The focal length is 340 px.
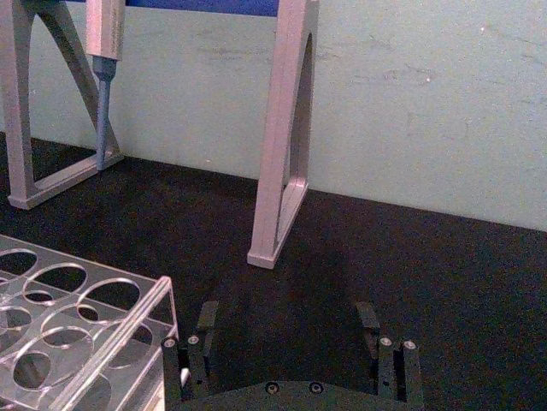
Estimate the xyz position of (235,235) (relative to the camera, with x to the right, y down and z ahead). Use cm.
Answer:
(-3.8, 3.2, 35.3)

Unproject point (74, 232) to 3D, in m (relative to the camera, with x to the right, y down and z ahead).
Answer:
(-0.201, 0.027, 0.341)

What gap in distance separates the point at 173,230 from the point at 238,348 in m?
0.158

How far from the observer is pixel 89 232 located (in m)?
0.342

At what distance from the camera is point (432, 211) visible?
1.375 feet

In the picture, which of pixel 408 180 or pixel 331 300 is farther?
pixel 408 180

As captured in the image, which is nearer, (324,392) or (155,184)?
(324,392)

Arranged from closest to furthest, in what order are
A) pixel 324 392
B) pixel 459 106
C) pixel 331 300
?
pixel 324 392
pixel 331 300
pixel 459 106

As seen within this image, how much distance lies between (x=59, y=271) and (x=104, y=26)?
20.8 centimetres

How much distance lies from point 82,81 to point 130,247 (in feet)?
0.769

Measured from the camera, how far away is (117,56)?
28.5 cm

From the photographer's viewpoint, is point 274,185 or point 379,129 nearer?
point 274,185

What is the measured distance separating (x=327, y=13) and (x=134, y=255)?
318 millimetres

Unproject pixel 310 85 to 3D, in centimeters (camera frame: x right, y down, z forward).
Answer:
(3.9, -11.9, 33.2)

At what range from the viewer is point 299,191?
1.361 ft

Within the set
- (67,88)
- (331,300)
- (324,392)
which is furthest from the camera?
(67,88)

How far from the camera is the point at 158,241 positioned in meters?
0.336

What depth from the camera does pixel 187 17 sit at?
40.1 cm

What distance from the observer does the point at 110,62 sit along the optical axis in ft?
0.935

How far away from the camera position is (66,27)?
36.8 centimetres

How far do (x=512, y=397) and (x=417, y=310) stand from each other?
0.261 feet

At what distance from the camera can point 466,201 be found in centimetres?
41.1

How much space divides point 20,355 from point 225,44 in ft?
1.207
